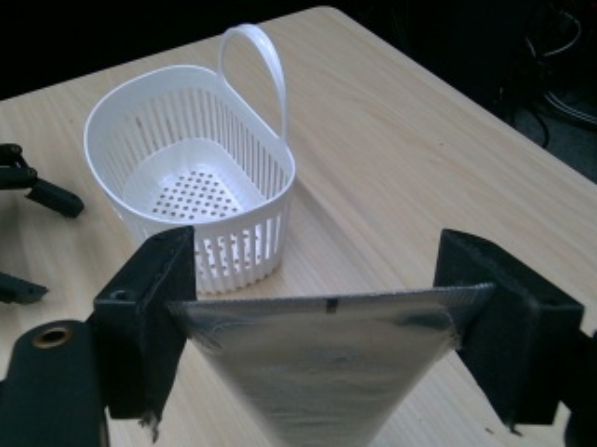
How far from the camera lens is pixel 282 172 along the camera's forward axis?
27.9 centimetres

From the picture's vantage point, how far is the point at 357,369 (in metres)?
0.079

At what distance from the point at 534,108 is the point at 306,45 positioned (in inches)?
56.61

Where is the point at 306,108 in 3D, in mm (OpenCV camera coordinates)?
(9, -129, 456)

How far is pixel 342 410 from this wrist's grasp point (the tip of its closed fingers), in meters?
0.042

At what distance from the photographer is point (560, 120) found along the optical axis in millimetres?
1631

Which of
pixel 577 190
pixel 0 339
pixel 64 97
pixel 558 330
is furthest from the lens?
pixel 64 97

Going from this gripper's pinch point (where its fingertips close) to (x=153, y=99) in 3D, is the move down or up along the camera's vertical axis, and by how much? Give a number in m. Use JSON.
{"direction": "up", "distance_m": 0.106}

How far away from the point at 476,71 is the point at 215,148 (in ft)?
4.143

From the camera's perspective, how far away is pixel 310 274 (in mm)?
327

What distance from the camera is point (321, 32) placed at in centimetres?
55.7

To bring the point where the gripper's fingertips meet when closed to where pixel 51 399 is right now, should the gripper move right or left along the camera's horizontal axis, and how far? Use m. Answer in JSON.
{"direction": "left", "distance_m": 0.034}

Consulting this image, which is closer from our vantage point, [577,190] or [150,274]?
[150,274]

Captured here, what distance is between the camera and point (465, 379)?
0.937ft

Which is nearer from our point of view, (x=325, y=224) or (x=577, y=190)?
(x=325, y=224)

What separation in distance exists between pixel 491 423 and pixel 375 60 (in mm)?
425

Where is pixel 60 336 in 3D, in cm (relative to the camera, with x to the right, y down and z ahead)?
(-3.9, 1.8, 6.4)

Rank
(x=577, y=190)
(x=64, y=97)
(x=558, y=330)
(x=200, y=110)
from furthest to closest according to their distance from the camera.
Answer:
(x=64, y=97), (x=577, y=190), (x=200, y=110), (x=558, y=330)

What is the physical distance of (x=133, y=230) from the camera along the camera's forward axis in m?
0.256

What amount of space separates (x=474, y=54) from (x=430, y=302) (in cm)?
148.5

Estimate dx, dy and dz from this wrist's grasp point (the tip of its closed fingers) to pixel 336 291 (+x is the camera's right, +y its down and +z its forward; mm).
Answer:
(27, 47, 207)

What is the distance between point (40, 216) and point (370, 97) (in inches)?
14.38

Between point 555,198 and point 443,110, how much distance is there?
14.9 cm

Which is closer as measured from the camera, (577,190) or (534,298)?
(534,298)

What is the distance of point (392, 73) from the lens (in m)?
0.507

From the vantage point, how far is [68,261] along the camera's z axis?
1.051ft

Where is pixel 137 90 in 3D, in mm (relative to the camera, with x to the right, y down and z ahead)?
(-124, -102, 303)
